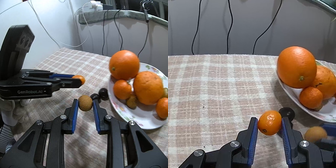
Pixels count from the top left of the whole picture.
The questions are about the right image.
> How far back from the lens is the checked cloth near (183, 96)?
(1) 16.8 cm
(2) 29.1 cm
(1)
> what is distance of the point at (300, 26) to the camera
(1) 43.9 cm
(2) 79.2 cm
(1)
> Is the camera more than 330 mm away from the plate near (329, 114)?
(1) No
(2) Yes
(1)
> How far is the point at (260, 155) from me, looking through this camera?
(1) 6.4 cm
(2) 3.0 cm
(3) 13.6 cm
(3)
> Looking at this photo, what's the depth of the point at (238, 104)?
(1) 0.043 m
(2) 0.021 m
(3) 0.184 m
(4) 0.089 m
(3)
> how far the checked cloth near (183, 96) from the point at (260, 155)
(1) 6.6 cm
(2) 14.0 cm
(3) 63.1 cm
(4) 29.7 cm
(2)
